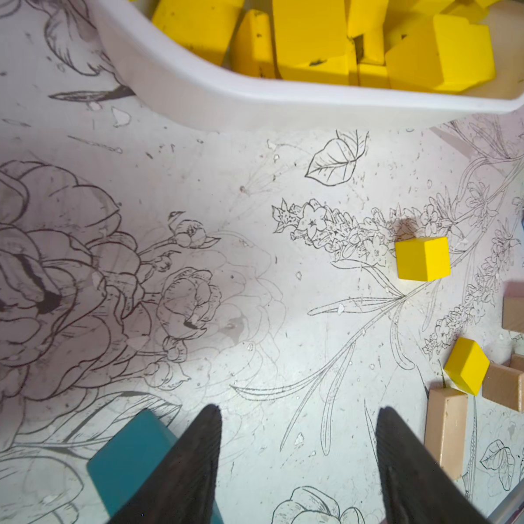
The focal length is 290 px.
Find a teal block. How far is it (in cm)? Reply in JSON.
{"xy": [128, 453], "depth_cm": 12.2}
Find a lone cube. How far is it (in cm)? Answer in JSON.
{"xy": [422, 259], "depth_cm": 19.2}
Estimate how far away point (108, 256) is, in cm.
12.6
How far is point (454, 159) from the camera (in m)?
0.247
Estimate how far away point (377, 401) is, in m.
0.203
